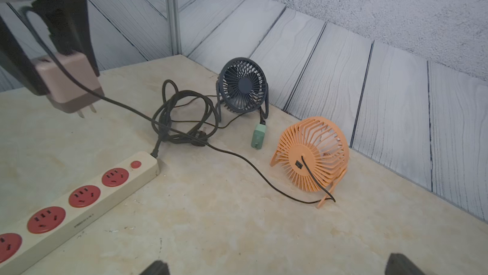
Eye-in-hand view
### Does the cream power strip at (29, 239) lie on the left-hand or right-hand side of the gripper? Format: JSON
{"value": "left"}

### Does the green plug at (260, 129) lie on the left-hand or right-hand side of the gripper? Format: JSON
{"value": "left"}

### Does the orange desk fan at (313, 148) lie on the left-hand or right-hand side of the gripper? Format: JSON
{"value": "right"}

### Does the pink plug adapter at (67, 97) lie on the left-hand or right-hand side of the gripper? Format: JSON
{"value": "left"}

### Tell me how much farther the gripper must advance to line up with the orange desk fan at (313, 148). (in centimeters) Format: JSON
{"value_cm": 27.0}

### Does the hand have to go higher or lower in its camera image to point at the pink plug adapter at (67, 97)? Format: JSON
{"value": "up"}

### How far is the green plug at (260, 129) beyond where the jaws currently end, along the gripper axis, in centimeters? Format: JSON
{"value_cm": 37.7}

